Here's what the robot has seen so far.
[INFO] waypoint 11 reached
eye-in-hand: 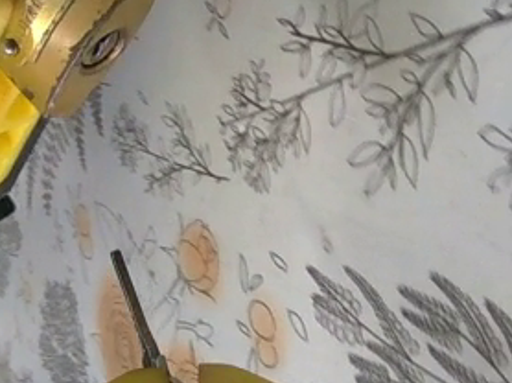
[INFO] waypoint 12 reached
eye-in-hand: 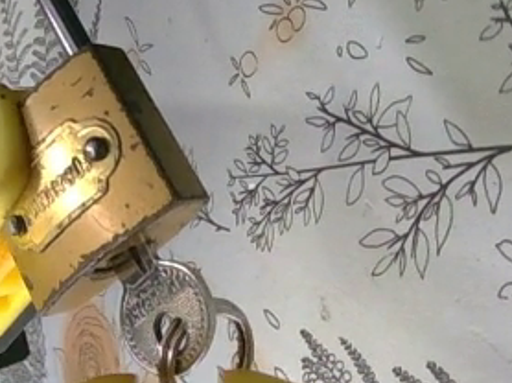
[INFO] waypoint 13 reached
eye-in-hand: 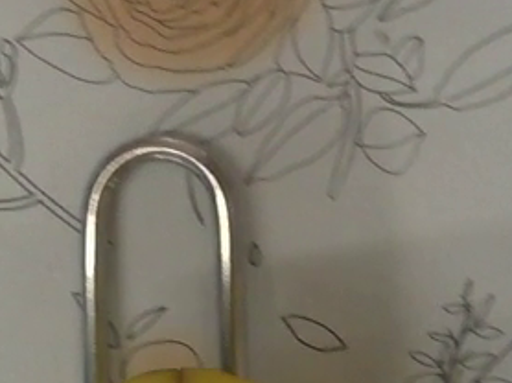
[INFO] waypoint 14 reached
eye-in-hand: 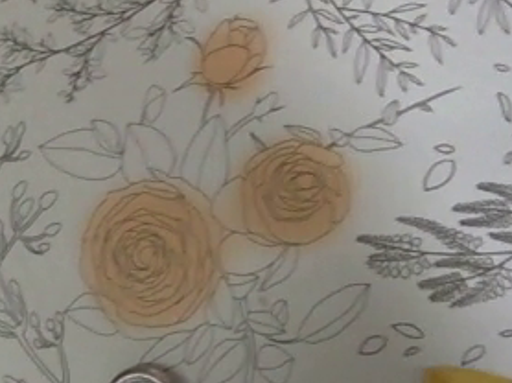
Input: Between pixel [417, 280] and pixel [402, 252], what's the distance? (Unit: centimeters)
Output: 0.7
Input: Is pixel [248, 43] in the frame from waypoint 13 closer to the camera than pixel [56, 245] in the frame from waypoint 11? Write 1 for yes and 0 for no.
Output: 1
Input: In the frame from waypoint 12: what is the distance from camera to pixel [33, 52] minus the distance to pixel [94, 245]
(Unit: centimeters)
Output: 15.8
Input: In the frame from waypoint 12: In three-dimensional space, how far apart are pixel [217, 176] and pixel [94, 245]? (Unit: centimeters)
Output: 7.2
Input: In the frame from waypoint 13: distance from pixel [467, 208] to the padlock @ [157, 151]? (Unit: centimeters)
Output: 4.6
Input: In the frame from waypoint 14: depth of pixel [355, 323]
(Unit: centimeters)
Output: 17.5
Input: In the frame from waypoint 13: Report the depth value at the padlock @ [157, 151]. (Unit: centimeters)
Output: 10.8
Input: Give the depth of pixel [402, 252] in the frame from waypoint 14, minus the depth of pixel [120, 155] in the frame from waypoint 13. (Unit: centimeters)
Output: 6.6
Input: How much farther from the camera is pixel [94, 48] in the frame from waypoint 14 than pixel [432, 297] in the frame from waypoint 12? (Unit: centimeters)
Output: 8.0
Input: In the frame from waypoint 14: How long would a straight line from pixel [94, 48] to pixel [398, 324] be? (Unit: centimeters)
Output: 10.8
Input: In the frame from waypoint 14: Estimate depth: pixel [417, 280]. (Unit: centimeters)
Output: 17.2
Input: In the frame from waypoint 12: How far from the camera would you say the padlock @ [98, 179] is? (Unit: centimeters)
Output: 9.1
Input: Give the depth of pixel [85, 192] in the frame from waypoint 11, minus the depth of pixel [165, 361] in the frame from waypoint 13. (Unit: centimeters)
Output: 10.8
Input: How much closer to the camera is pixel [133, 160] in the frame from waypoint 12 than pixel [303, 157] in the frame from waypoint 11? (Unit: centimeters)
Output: 4.1
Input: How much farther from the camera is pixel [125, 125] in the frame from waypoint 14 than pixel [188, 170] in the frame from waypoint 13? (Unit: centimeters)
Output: 8.4
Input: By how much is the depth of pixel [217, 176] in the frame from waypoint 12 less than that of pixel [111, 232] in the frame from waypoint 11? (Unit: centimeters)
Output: 4.6
